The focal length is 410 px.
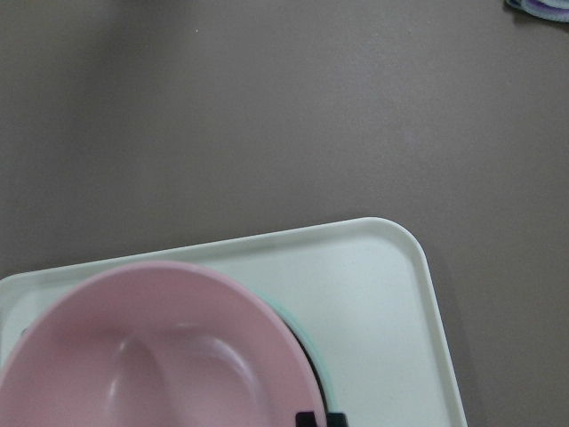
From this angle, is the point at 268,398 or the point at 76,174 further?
the point at 76,174

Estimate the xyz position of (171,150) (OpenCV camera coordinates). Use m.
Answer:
(-0.088, -0.047, 0.316)

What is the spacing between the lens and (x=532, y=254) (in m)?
0.273

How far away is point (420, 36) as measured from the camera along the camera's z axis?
12.80 inches

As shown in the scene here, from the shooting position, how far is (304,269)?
28.1 cm

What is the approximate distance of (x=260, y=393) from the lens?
21.4 centimetres

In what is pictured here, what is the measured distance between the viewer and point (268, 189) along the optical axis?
301mm

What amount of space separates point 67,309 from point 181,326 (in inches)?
2.17

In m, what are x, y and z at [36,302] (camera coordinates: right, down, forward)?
(-0.175, 0.063, 0.288)

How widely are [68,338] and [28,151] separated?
0.643 ft

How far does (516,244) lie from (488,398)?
0.101 meters

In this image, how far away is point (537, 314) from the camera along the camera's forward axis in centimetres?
26.2

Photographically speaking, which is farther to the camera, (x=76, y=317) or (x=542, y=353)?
(x=542, y=353)

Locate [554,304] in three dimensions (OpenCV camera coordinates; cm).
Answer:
(17.3, 5.9, 26.3)

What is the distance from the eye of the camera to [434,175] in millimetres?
293

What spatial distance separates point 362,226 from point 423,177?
5.9cm

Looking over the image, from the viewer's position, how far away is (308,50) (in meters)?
0.330

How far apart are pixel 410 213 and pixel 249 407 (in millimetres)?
164

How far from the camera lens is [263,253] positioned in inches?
11.28

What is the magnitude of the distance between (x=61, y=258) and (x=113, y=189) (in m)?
0.061

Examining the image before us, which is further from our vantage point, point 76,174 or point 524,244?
point 76,174

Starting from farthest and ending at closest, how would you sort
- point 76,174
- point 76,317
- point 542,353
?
point 76,174 → point 542,353 → point 76,317

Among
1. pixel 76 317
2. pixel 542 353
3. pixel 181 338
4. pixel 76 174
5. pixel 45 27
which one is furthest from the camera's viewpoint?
pixel 45 27
